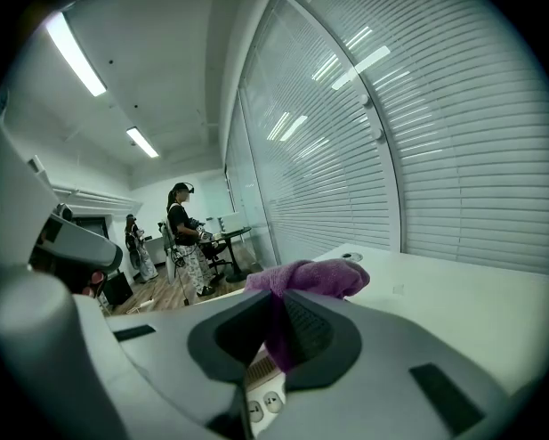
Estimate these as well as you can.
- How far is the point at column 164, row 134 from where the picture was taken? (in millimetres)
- 2598 millimetres
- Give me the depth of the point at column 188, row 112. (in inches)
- 89.3 inches
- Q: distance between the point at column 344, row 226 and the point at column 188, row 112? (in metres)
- 3.767 metres
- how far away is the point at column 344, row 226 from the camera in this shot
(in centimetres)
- 48.5 centimetres
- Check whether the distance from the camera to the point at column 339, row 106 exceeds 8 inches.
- yes
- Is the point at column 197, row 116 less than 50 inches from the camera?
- no
